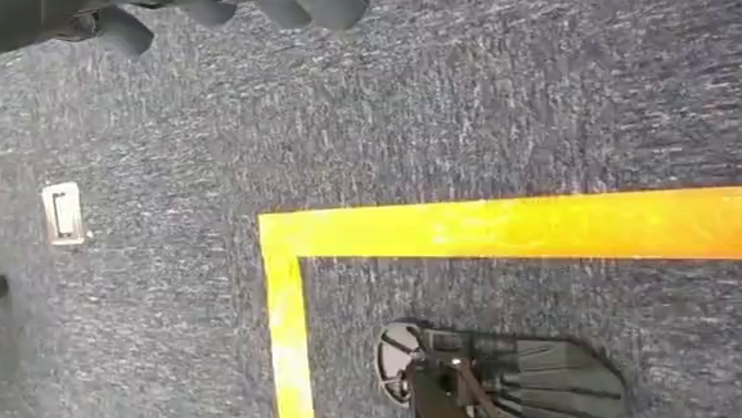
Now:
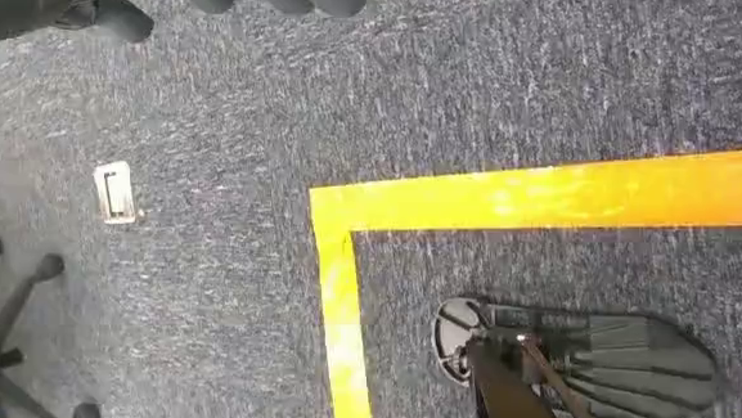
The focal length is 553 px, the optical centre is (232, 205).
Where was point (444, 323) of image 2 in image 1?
[386, 347]
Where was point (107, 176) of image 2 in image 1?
[55, 197]
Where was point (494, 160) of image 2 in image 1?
[432, 192]
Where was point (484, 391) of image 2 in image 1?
[422, 415]
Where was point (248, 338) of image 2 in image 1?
[197, 361]
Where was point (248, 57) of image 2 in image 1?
[200, 84]
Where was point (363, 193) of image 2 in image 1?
[310, 220]
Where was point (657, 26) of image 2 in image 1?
[574, 76]
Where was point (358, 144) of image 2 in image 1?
[305, 173]
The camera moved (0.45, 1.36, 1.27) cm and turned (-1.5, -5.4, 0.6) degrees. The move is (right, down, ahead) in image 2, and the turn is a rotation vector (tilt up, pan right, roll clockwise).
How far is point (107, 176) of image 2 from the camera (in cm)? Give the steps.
Same point in image 1: (55, 197)
Lens distortion: small
Corrected for the turn = (55, 197) rotated by (1.5, 5.4, -0.6) degrees = (111, 184)
Parallax in y = 184 - 176 = 8 px, too small to triangulate
Estimated depth ≈ 94.2 cm
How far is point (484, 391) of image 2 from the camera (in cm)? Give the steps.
Same point in image 1: (422, 415)
Lens distortion: small
Corrected for the turn = (422, 415) rotated by (1.5, 5.4, -0.6) degrees = (482, 404)
Parallax in y = 404 - 391 = 13 px
Pixels from centre = 404 - 205 = 199 px
Depth = (focal length * move down - pixels from centre * move ahead) / parallax = (553 * 1.36 - 199 * 1.27) / 13 = (752.08 - 252.73) / 13 = 499.35 / 13 = 38.4 cm
